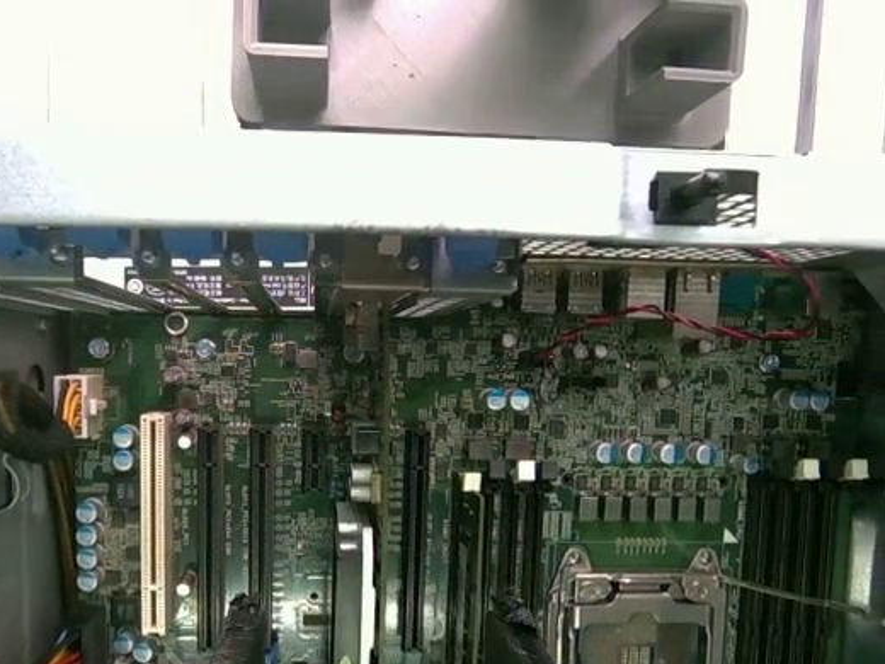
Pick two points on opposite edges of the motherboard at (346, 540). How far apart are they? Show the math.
Physical span ≈ 27.4 cm
Edges: (78, 547), (745, 530)
Span in pixels = sqrt((745 - 78)^2 + (547 - 530)^2) = 667 px
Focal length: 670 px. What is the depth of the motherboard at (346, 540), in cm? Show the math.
Depth = focal length * physical span / span in pixels = 670 * 27.4 / 667 = 27.5 cm
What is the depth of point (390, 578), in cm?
27.3
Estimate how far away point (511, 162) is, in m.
0.115
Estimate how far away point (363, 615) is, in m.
0.203
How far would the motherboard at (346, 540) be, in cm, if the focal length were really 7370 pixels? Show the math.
Depth = focal length * physical span / span in pixels = 7370 * 27.4 / 667 = 302.8 cm
